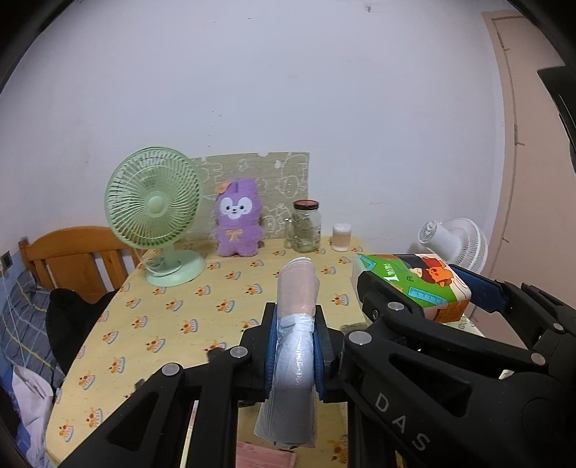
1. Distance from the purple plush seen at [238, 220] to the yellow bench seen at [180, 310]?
28.7 cm
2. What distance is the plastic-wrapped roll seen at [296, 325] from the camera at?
8.9 cm
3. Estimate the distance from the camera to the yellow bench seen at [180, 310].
39.9 cm
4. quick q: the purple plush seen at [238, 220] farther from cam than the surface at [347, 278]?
yes
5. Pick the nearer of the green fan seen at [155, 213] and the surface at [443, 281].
the surface at [443, 281]
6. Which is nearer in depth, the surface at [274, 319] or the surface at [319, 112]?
the surface at [274, 319]
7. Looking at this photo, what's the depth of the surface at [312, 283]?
11.0 cm
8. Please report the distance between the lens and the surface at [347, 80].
57.4 cm
